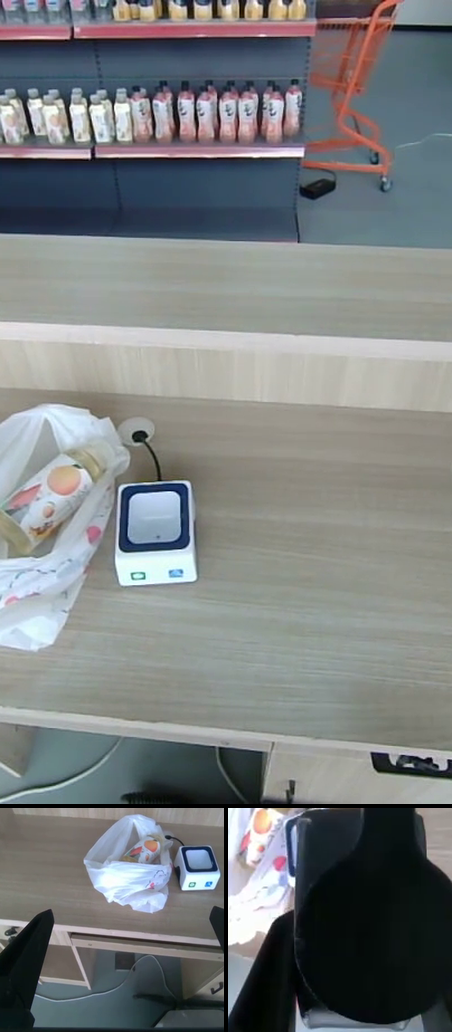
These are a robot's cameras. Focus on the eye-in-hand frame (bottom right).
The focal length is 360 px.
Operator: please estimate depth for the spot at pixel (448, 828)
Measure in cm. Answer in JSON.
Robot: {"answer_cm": 45.2}
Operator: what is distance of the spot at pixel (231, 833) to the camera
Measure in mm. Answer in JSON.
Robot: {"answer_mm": 688}
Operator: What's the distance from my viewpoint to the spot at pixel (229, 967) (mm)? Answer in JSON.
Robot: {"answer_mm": 2119}
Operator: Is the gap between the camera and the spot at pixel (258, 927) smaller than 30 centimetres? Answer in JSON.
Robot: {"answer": false}
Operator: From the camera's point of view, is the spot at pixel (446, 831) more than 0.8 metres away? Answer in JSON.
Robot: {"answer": false}
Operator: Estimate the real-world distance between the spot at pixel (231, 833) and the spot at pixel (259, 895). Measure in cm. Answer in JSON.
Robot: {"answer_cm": 17.2}
